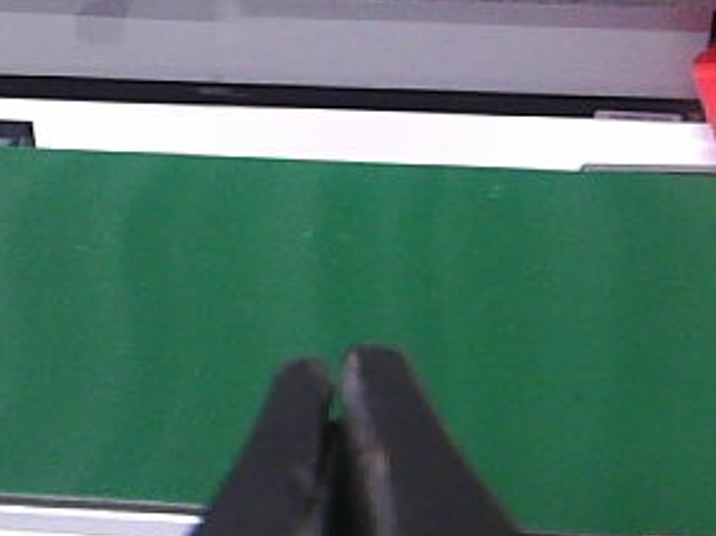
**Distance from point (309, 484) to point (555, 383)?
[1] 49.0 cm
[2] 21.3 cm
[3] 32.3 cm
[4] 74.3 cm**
2

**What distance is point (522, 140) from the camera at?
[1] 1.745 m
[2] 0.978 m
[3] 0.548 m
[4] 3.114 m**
3

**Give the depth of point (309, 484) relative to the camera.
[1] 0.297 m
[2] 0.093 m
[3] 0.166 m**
2

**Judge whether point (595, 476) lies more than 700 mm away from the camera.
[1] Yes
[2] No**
2

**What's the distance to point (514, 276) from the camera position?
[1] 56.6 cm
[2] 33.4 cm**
2

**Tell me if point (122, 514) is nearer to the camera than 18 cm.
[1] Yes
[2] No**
2

